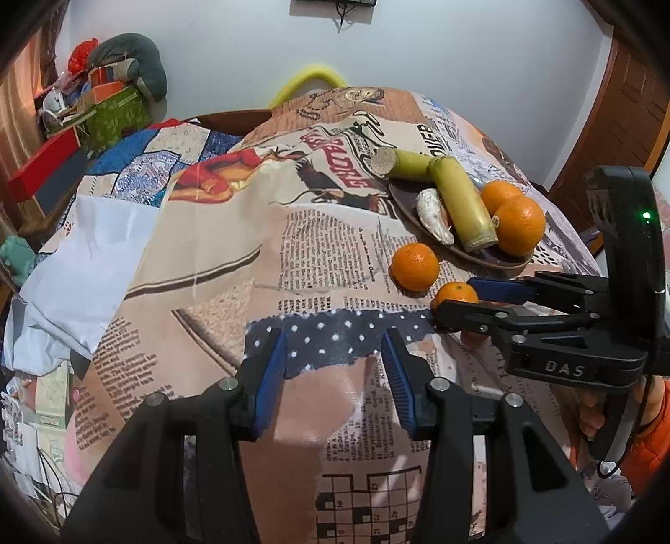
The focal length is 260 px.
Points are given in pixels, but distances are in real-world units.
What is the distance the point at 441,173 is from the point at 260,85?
1339 millimetres

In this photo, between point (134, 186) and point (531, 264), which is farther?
point (134, 186)

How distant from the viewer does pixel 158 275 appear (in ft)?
0.624

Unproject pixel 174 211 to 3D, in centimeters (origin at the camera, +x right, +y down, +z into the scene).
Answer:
(-16.8, -6.1, 22.6)

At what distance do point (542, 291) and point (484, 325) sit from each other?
0.240 feet

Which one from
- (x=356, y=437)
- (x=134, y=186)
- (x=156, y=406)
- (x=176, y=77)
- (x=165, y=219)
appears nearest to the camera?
(x=156, y=406)

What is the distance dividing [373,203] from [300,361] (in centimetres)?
16.5

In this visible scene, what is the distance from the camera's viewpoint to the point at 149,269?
7.55 inches

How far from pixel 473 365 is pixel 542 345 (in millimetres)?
76

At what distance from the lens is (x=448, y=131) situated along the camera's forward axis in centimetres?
50.9

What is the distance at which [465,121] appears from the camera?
57.5 centimetres

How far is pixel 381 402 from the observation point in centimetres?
12.7

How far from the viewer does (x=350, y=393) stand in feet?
0.428

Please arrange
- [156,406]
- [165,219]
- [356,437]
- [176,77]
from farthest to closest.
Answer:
[176,77], [165,219], [356,437], [156,406]

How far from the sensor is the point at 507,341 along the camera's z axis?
0.333 ft

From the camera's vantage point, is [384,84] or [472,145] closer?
[472,145]

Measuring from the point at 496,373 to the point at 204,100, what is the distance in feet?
5.363

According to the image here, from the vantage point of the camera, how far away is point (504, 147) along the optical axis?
1.495 m

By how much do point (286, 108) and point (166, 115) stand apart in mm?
1084

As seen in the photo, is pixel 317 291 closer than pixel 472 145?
Yes

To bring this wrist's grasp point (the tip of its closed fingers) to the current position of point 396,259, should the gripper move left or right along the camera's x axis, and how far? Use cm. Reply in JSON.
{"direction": "right", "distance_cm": 4.4}

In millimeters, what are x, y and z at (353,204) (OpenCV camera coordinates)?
(16, -60, 233)

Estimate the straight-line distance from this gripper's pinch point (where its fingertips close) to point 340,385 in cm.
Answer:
2.9

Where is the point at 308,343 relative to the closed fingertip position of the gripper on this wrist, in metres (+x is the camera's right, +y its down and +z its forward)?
(-0.016, 0.009, 0.017)

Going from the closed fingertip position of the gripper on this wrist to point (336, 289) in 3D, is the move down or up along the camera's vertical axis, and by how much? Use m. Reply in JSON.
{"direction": "up", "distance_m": 0.022}

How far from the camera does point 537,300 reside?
0.495 feet

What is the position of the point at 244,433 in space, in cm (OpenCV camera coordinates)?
(-2.8, 5.0, 6.4)
